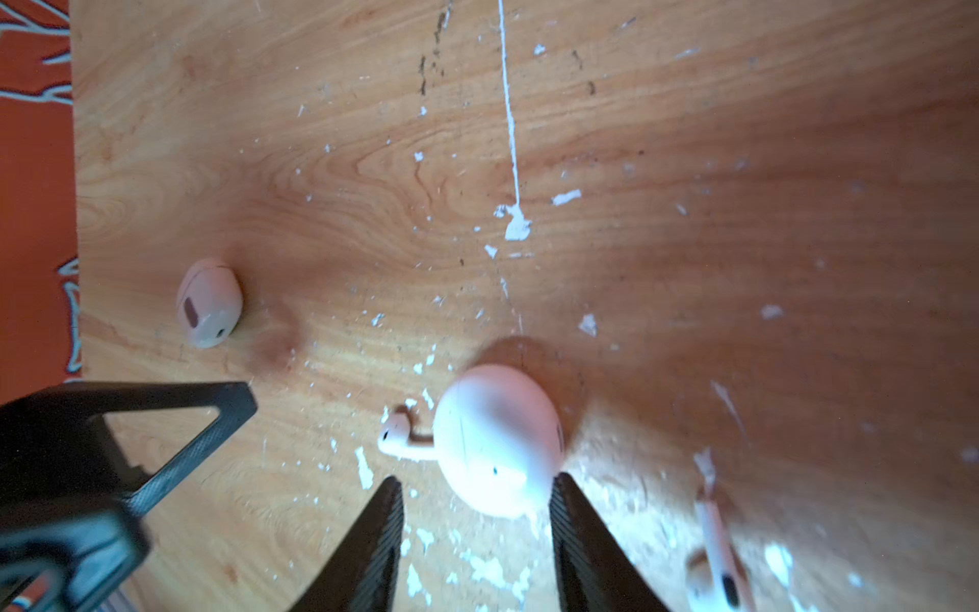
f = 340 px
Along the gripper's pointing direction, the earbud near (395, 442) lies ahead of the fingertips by 5 centimeters.
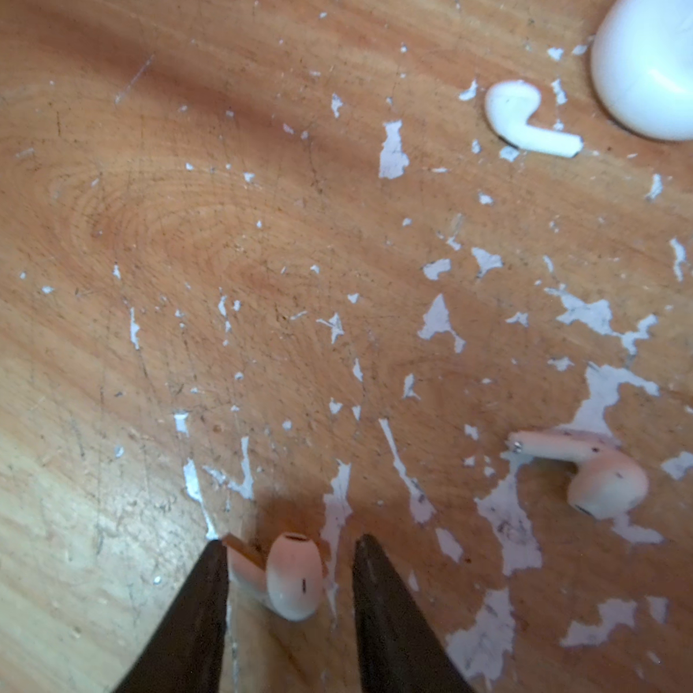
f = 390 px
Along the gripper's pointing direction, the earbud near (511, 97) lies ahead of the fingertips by 7 centimeters.
